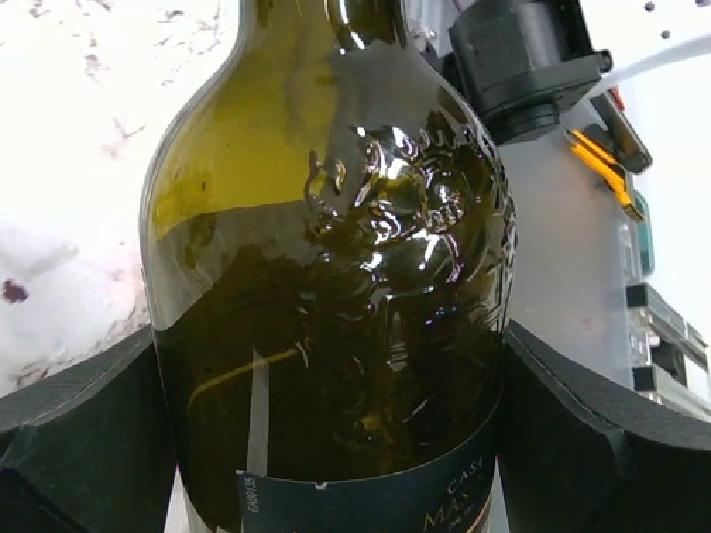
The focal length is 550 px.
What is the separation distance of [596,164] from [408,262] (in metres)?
0.692

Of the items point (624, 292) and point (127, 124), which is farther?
point (624, 292)

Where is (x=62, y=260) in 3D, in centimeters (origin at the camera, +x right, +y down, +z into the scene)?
(-12.3, -0.3, 23.2)

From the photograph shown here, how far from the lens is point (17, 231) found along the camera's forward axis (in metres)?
0.222

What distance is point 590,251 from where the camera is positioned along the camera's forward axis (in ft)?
2.183

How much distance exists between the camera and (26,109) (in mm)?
233

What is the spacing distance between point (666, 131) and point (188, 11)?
253.2 centimetres

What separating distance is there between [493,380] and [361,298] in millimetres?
42

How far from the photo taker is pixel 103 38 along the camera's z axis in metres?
0.265

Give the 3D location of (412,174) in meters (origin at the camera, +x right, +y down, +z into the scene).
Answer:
(0.009, -0.014, 0.084)

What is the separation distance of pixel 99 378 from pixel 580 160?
0.709 meters

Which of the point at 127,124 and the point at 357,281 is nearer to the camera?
the point at 357,281

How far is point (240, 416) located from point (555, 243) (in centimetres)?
55.6

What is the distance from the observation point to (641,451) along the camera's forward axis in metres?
0.062

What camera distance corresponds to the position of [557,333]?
0.555 metres

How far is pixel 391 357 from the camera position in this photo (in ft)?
0.283

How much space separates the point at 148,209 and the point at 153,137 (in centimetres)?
19.7

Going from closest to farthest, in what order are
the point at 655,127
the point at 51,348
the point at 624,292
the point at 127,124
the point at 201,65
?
the point at 51,348, the point at 127,124, the point at 201,65, the point at 624,292, the point at 655,127

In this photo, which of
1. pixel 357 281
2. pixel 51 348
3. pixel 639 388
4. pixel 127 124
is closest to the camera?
pixel 357 281

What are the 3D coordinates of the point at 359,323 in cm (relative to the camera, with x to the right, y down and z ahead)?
(0.1, 0.9, 8.3)

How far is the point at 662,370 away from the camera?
0.688 meters

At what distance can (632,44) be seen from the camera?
0.303 meters
